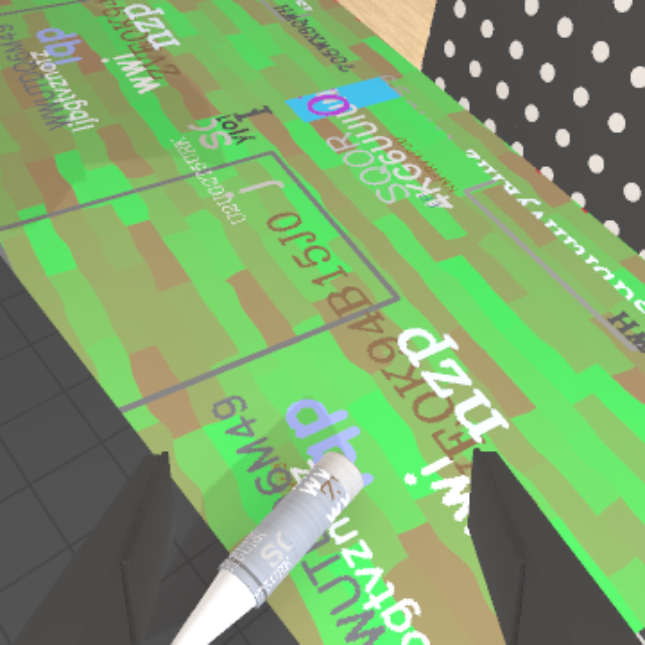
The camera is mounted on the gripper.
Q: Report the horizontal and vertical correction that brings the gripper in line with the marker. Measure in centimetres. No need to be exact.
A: Left 1 centimetre, then down 7 centimetres
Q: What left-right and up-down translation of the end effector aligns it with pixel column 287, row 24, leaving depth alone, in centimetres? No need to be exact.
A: Left 2 centimetres, then up 10 centimetres
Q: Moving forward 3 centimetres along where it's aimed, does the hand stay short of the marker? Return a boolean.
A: True
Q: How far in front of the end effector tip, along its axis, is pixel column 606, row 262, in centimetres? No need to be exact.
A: Approximately 22 centimetres
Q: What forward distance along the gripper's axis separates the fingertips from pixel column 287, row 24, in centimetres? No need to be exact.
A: Approximately 40 centimetres
